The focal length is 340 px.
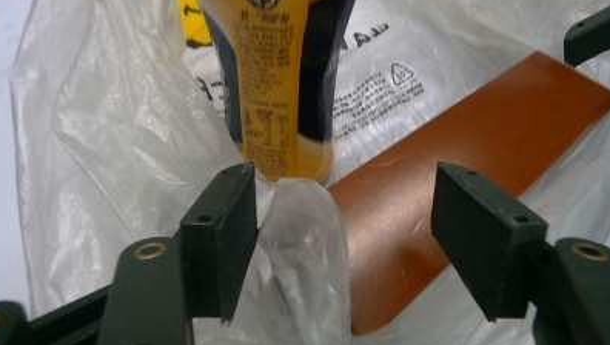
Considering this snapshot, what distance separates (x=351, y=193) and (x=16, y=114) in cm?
22.7

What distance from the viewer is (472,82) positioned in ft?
0.76

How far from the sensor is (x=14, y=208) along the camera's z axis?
17.6 centimetres

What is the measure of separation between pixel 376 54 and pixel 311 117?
0.12m

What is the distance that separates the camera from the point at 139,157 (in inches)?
7.53

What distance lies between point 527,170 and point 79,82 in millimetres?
268

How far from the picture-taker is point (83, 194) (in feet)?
0.59

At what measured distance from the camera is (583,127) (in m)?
0.15

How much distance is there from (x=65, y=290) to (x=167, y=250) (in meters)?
0.12

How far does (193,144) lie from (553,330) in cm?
18.3

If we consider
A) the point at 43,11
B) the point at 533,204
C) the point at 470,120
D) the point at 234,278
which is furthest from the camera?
the point at 43,11

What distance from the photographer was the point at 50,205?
0.18 m

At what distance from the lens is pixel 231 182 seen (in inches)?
3.49

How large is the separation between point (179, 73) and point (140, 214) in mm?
102

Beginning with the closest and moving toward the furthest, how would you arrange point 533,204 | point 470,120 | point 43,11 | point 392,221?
point 392,221 < point 470,120 < point 533,204 < point 43,11

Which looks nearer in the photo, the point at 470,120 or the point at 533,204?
the point at 470,120

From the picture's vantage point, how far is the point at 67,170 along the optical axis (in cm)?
19.0

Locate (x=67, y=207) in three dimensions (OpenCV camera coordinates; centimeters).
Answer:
(-12.5, 1.8, 17.7)

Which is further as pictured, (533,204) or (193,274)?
(533,204)

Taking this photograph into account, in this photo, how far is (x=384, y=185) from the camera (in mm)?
122

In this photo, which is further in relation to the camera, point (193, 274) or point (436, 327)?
point (436, 327)

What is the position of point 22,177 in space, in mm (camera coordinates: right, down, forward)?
(-157, 3, 187)

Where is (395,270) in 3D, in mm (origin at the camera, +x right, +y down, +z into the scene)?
(27, 29, 99)
